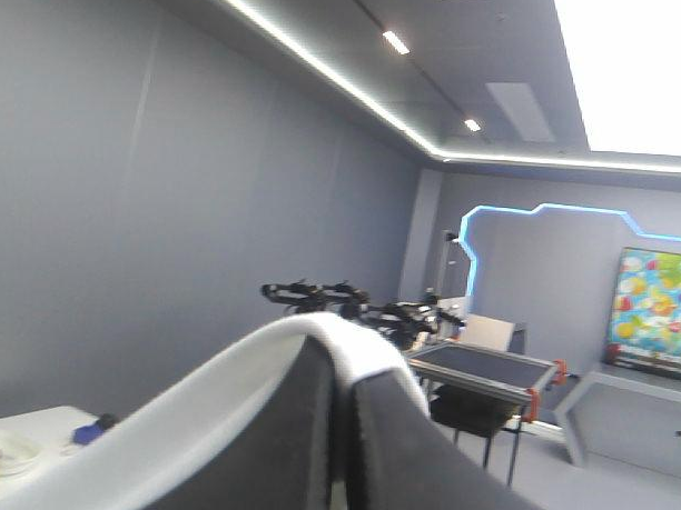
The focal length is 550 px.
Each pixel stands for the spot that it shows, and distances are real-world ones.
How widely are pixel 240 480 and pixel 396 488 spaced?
0.061 feet

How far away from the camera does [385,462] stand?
73mm

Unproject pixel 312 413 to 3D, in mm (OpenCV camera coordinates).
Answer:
(-4, 24, 86)

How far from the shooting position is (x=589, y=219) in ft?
10.982

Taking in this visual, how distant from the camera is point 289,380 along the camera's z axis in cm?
9.6

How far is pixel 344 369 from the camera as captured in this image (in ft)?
0.335

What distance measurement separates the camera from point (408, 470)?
0.071 m

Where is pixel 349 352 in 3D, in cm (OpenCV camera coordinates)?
(0.2, 1.9, 10.6)

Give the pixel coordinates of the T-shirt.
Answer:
(247, 369)

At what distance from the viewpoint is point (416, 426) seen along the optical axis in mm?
83

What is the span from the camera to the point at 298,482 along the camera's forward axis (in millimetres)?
67

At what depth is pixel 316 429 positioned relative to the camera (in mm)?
82

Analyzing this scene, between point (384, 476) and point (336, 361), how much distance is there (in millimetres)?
35
